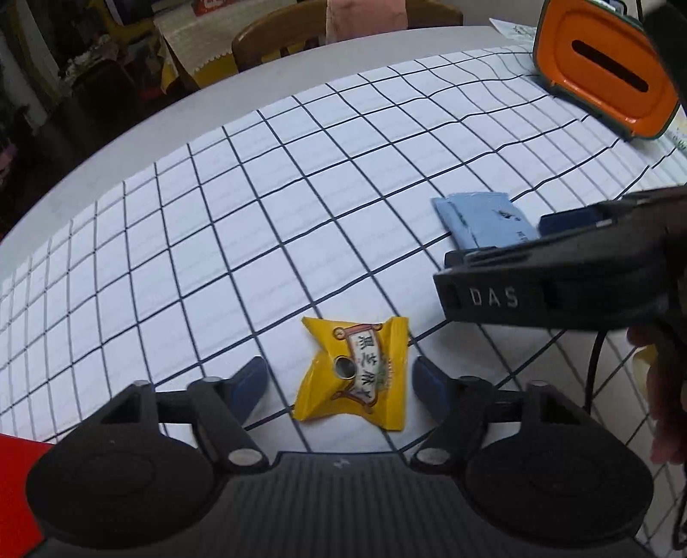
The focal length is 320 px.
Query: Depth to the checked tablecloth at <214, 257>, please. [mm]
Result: ~202 mm
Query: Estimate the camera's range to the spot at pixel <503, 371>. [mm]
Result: ~155 mm
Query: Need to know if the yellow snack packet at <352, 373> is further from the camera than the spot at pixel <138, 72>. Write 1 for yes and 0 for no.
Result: 0
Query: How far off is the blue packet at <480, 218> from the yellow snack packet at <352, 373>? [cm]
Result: ~12.2 cm
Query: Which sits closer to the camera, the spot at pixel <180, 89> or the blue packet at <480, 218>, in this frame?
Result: the blue packet at <480, 218>
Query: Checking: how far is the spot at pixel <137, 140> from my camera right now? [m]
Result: ~0.287 m
